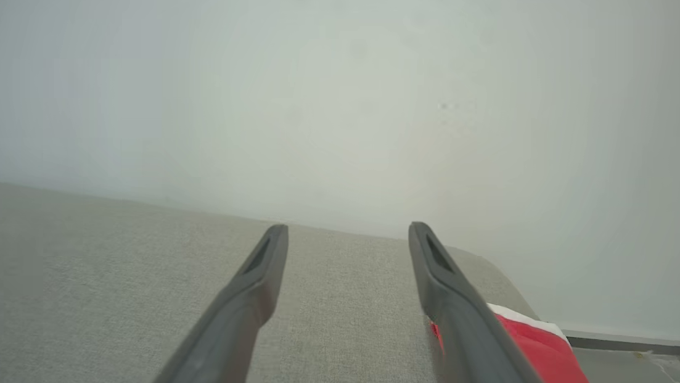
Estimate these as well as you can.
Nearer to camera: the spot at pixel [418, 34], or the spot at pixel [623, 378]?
That's the spot at pixel [418, 34].

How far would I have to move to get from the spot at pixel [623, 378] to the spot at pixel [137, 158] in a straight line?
Approximately 1.234 metres.

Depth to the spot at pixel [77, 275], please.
Close to 0.290 metres.

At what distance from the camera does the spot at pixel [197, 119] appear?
The spot at pixel [197, 119] sits about 0.570 metres away.

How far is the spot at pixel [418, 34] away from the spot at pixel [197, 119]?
0.409 metres or so.

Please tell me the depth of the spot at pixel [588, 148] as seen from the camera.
Looks like 0.548 metres.

